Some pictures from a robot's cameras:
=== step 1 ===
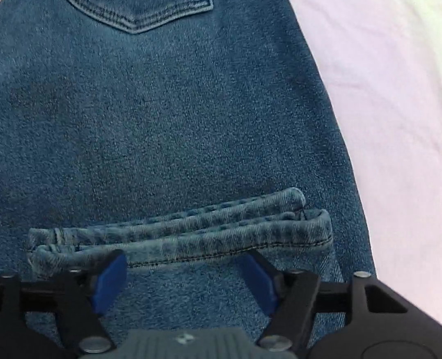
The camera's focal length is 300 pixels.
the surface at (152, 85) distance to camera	18.4 cm
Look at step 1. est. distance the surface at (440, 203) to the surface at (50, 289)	28.2 cm
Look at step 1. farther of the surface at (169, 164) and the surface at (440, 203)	the surface at (440, 203)
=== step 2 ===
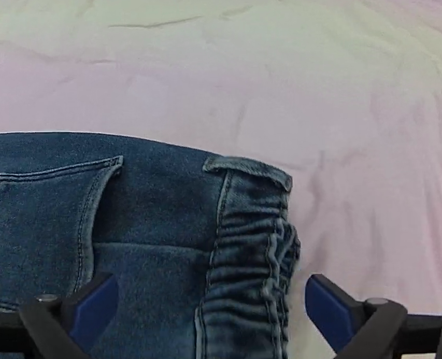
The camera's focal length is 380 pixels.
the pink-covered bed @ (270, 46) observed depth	45.1 cm
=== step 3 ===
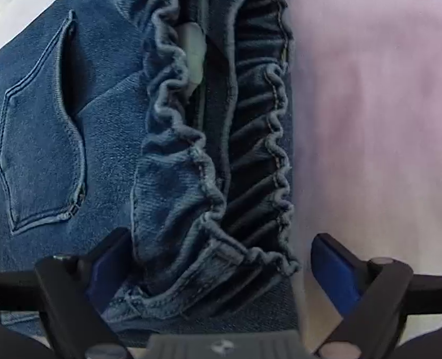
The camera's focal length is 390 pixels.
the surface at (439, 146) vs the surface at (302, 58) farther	the surface at (302, 58)
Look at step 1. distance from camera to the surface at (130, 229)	15.1 cm
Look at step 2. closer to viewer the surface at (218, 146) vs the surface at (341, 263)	the surface at (341, 263)
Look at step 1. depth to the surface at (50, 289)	7.4 cm
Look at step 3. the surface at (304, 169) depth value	17.3 cm
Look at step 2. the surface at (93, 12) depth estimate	53.5 cm
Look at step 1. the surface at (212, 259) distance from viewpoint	14.7 cm
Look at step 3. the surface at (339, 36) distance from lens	17.2 cm
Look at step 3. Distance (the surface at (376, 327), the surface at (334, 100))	12.4 cm
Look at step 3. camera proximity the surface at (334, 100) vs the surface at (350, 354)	the surface at (350, 354)
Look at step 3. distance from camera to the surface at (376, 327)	6.5 cm
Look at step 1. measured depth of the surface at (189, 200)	17.4 cm
